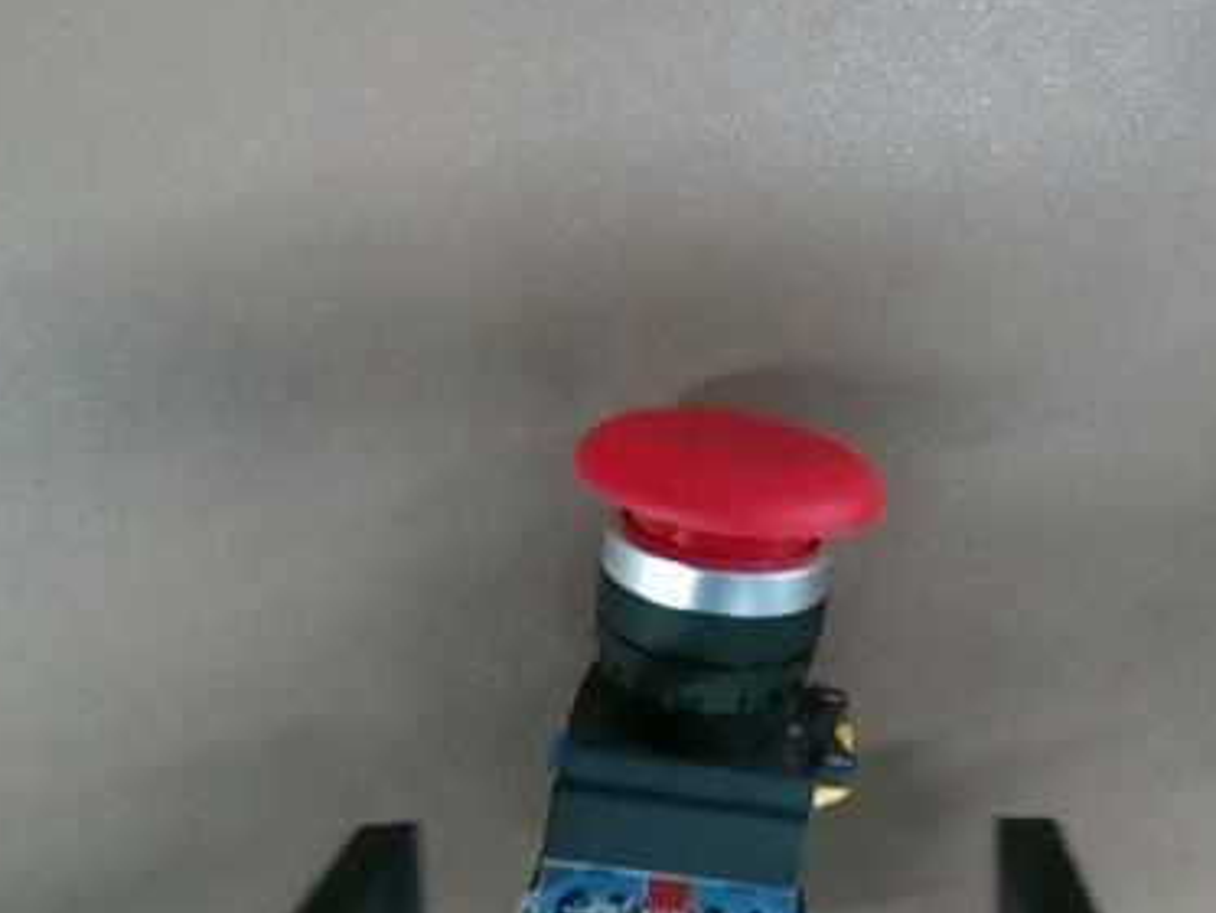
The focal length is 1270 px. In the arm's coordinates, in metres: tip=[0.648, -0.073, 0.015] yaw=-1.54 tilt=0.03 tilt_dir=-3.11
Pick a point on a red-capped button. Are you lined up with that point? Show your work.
Red-capped button: pixel (712, 484)
Spot straight below the gripper: (706, 865)
Error right in the picture ≈ 0.003 m
Error up in the picture ≈ 0.052 m
Picture right, in the arm's axes = (cos(yaw), sin(yaw)) = (cos(-1.54), sin(-1.54)) = (0.031, -1.000)
Picture up, in the arm's axes = (-sin(yaw), cos(yaw)) = (1.000, 0.031)
Move = error right × picture right + error up × picture up = 0.003 × (0.031, -1.000) + 0.052 × (1.000, 0.031) = (0.052, -0.001) m
Target = tip + move = (0.648, -0.073) + (0.052, -0.001) = (0.700, -0.074) m
Distance to move = √(0.052² + (-0.001)²) = 0.052 m
Lined up (within 0.02 m)? 0.052 ≥ 0.02, so no
